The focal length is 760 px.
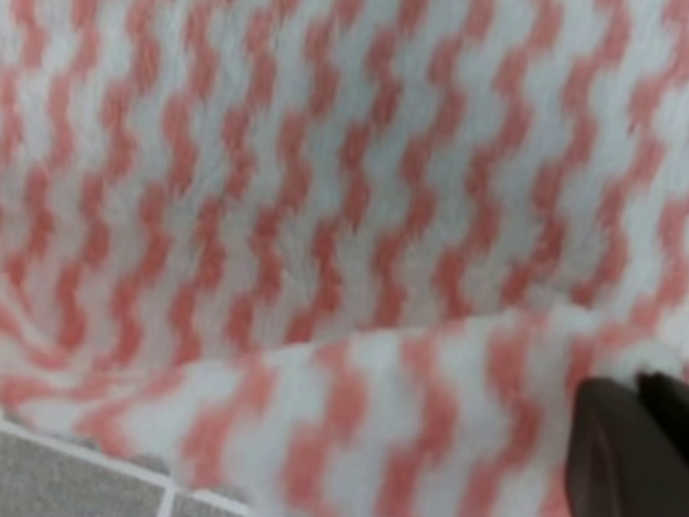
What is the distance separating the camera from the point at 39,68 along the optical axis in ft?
0.581

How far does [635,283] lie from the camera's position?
157 millimetres

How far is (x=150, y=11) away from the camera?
184mm

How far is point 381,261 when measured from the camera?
0.537 feet

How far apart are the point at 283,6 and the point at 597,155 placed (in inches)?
3.15

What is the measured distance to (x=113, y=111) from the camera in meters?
0.173

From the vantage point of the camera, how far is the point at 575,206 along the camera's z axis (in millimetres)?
159

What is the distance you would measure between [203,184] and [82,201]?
0.028 meters

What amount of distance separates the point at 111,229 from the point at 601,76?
0.112m

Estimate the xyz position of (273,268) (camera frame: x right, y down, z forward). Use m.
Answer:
(-0.015, 0.002, 0.166)

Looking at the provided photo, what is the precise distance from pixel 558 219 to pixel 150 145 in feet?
0.296

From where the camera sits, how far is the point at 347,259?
6.48 inches

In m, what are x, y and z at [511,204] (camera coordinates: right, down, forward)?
(0.035, -0.011, 0.161)

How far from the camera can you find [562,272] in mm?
159

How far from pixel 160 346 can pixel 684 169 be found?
0.379 feet

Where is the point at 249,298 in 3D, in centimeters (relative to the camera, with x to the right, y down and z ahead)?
(-2.1, 0.9, 16.6)

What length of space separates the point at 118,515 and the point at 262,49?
4.54 inches

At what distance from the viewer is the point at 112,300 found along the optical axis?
0.169 metres
